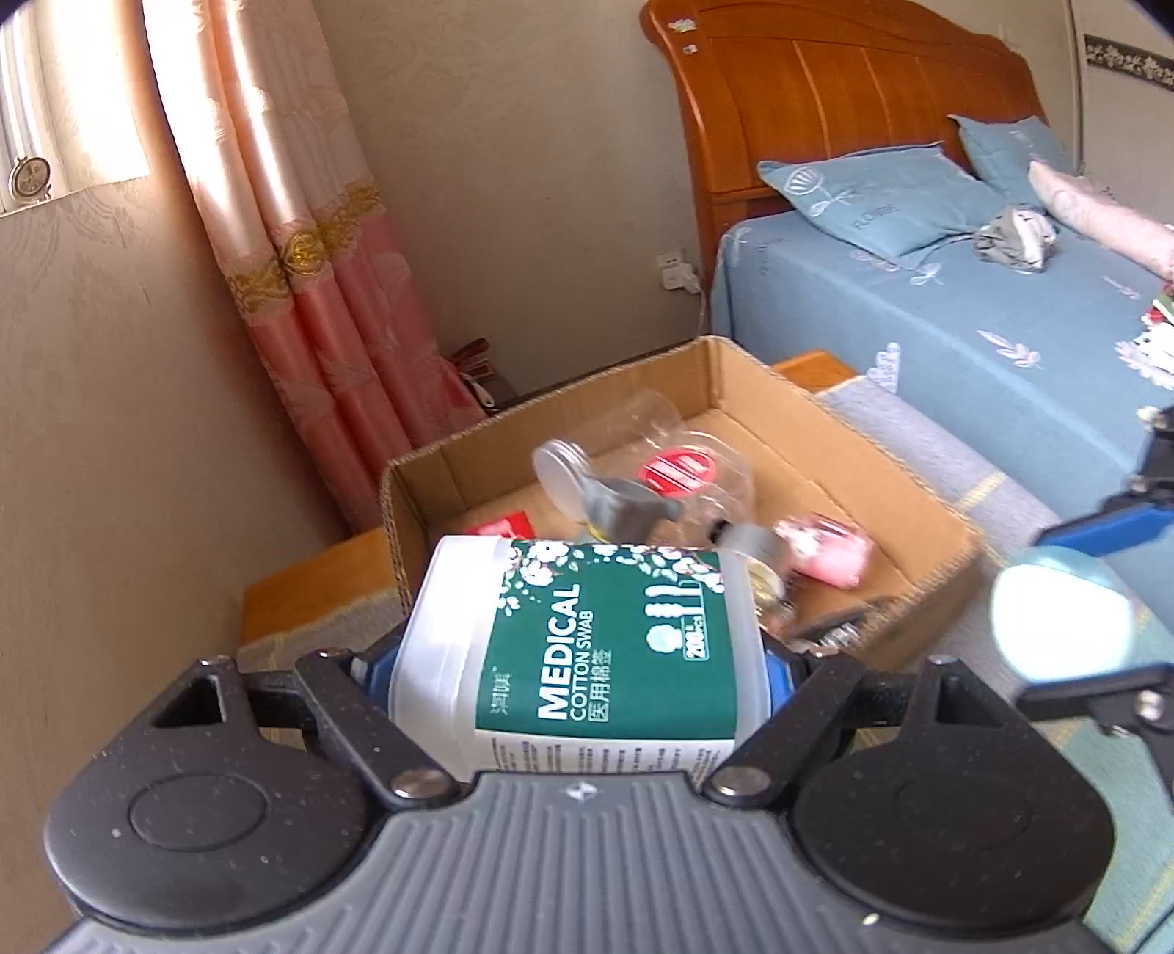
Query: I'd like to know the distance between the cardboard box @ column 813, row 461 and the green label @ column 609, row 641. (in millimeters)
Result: 253
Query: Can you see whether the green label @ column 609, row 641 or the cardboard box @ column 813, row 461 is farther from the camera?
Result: cardboard box
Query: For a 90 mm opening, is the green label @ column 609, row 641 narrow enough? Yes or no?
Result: Yes
